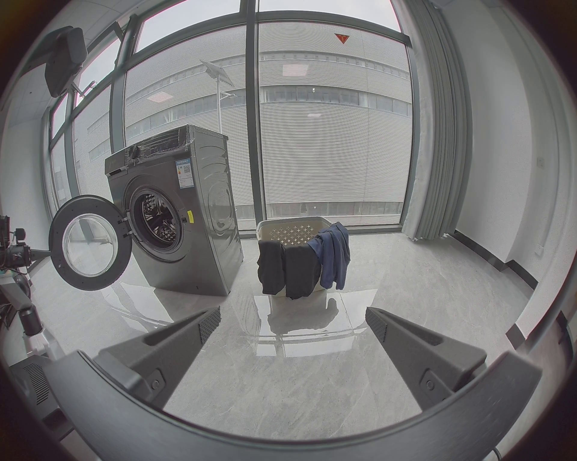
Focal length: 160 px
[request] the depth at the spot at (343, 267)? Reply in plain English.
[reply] The camera sees the spot at (343, 267) at a depth of 701 mm.
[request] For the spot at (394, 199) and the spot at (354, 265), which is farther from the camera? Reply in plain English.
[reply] Seen from the camera, of the spot at (394, 199) and the spot at (354, 265) the further one is the spot at (394, 199).
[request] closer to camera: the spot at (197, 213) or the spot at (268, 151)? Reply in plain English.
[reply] Between the spot at (197, 213) and the spot at (268, 151), the one more in the foreground is the spot at (197, 213).
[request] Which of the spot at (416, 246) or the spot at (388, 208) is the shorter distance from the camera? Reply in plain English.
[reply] In the depth comparison of the spot at (416, 246) and the spot at (388, 208), the closer one is the spot at (416, 246).
